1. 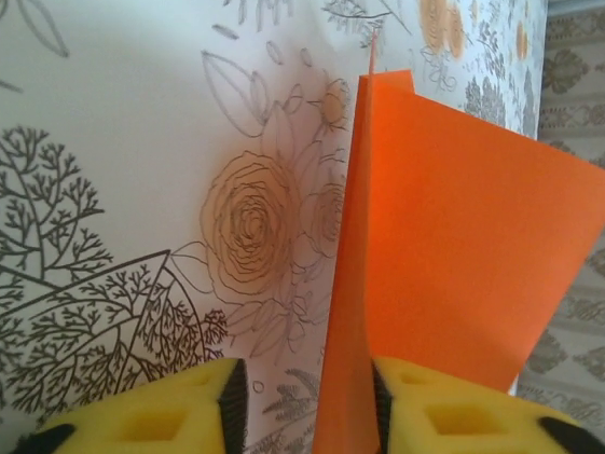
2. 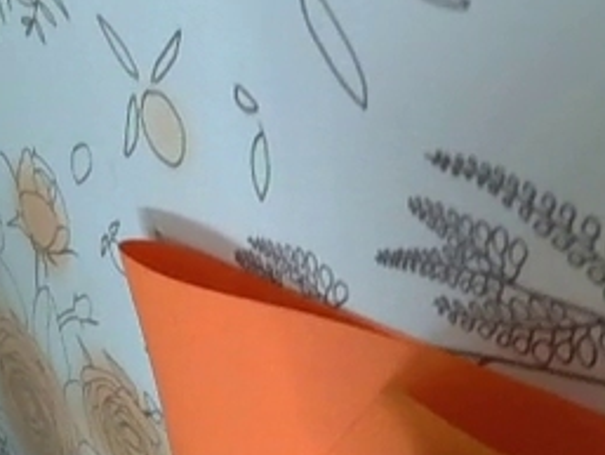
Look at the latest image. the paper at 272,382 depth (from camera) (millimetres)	106
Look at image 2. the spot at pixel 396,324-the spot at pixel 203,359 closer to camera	spot at pixel 396,324
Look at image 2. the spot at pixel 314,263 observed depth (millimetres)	95
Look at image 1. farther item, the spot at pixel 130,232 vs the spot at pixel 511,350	spot at pixel 511,350
